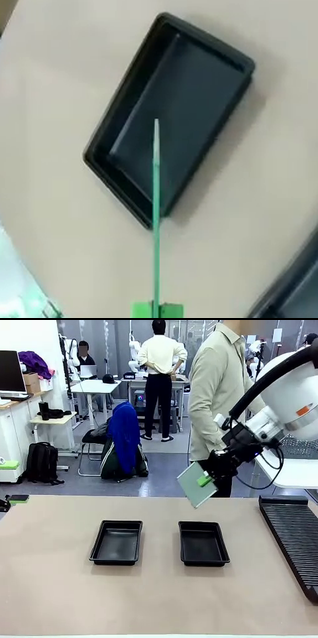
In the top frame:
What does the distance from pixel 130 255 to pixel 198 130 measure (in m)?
0.157

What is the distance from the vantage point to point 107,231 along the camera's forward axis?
0.504 meters

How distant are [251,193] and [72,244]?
25.2 centimetres

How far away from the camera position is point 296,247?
36.2 cm

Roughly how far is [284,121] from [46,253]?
361 mm

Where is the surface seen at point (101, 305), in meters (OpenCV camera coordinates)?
(-0.067, 0.170, 0.493)

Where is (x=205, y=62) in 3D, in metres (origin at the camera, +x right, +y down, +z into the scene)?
(0.048, -0.100, 0.447)

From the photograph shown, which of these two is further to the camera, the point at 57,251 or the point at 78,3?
the point at 78,3

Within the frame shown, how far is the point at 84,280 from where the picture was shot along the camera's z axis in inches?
20.41

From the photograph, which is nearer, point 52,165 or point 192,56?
point 192,56

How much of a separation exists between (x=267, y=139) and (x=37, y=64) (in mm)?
397

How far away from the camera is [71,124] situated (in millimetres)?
571

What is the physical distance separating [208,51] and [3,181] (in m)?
0.394

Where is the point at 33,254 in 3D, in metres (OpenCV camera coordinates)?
(-0.177, 0.131, 0.590)

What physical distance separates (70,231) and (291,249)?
0.954 ft

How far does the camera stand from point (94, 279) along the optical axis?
0.507m

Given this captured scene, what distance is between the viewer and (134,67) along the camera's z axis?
47.4 centimetres

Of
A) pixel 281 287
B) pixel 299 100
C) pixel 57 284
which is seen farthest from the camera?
pixel 57 284

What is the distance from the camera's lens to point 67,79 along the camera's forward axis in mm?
591

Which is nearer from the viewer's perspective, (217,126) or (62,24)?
(217,126)

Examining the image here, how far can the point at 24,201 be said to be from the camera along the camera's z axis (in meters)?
0.618

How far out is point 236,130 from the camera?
417mm

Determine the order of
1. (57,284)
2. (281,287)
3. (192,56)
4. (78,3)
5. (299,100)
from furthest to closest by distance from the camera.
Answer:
(78,3) > (57,284) > (192,56) > (299,100) > (281,287)
